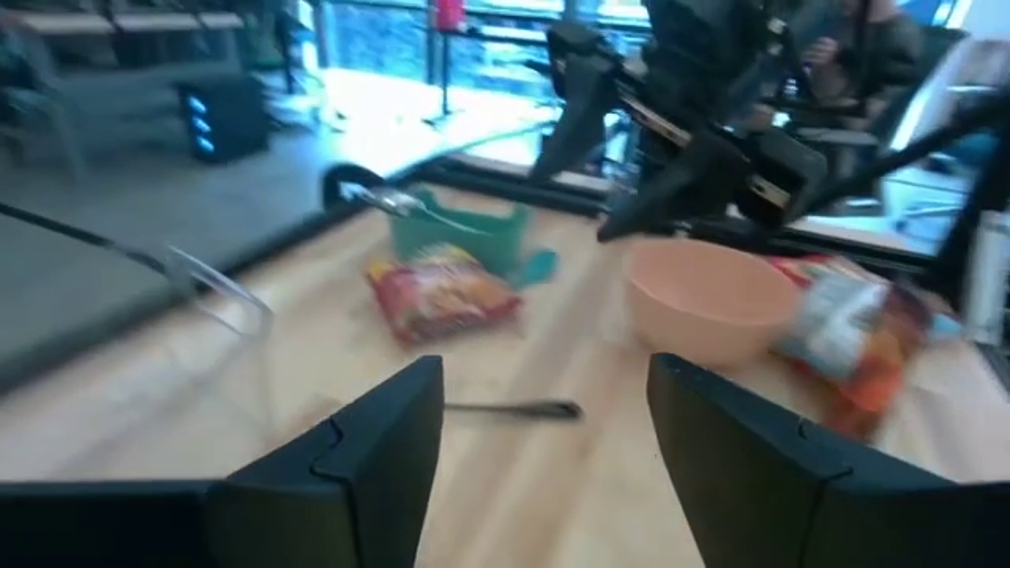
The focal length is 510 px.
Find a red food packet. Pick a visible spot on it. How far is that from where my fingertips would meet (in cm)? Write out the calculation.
Where the fingertips would meet: pixel (555, 378), depth: about 11.0 cm
Red food packet: pixel (439, 297), depth: about 45.1 cm
Ahead = object depth - fingertip depth = 45.1 - 11.0 = 34.1 cm
Right of the fingertips: about -7.1 cm
Down from the fingertips: about -1.2 cm
Straight-line distance = sqrt(ahead^2 + right^2 + down^2) = sqrt(34.1^2 + (-7.1)^2 + (-1.2)^2) = 34.9 cm
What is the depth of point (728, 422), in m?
0.08
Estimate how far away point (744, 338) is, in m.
0.40
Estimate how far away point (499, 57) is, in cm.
497.0
